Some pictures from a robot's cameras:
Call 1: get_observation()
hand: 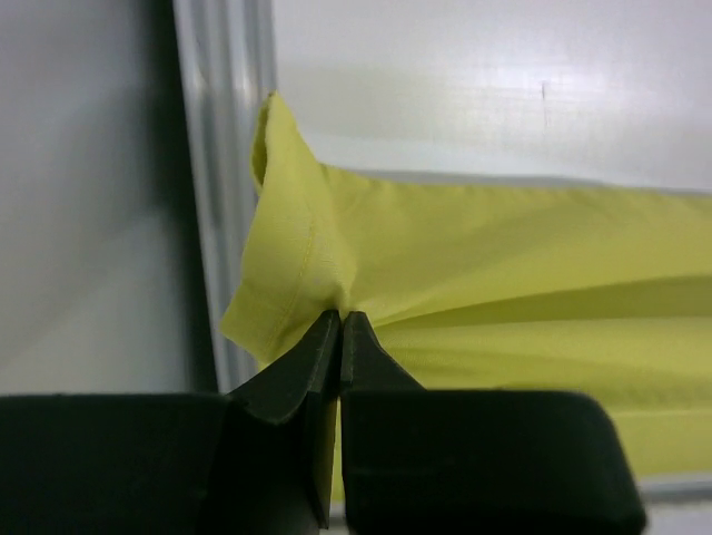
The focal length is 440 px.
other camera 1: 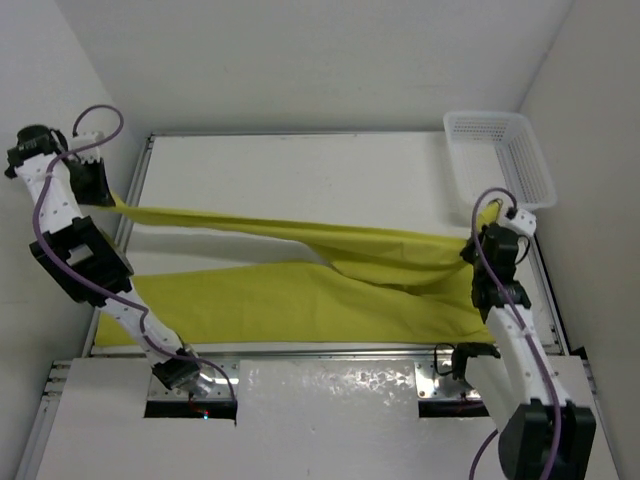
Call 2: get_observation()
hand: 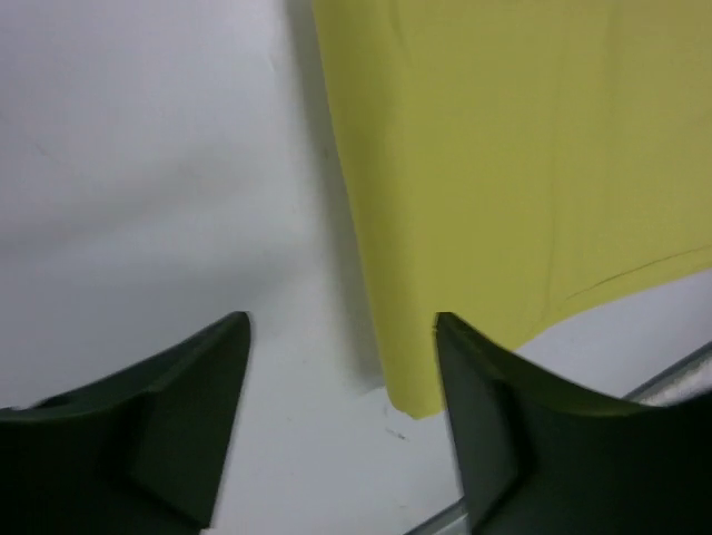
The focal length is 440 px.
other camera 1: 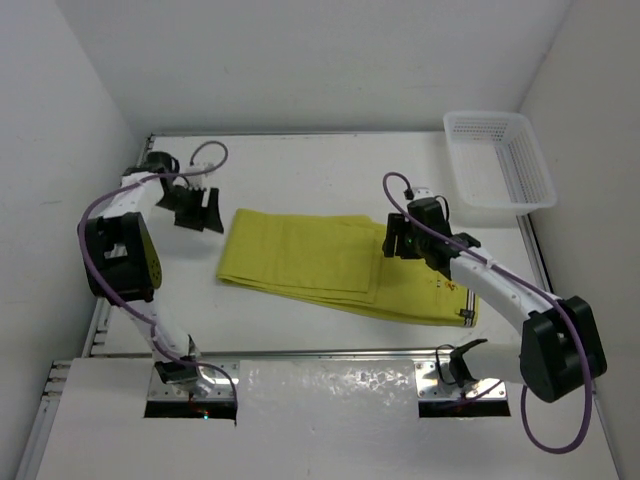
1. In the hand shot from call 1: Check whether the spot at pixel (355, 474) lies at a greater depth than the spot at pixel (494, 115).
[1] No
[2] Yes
1
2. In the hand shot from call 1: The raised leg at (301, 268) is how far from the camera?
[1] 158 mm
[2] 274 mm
1
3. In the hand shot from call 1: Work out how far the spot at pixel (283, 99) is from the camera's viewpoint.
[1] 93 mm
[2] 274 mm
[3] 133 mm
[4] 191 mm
2
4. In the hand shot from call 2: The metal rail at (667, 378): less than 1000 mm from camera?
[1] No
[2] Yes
2
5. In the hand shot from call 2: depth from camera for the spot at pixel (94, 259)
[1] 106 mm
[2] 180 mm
2
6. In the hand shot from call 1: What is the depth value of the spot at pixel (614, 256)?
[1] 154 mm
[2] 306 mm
2
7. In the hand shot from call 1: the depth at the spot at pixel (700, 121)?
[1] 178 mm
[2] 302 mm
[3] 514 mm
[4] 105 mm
2
